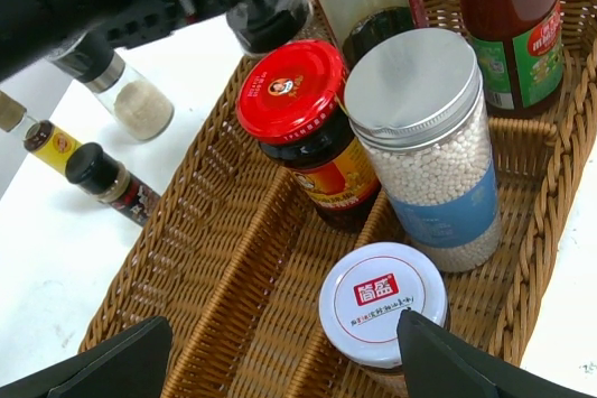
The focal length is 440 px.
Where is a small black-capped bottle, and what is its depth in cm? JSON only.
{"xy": [105, 175], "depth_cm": 38.0}
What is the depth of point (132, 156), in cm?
52.8
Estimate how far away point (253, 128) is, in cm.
24.1
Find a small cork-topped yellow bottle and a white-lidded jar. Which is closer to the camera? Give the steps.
Small cork-topped yellow bottle: at (36, 130), depth ≈ 42.1 cm
White-lidded jar: at (383, 302), depth ≈ 20.9 cm
Compare the depths: 20.9 < 42.1
Closer to the camera: white-lidded jar
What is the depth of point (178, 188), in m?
0.376
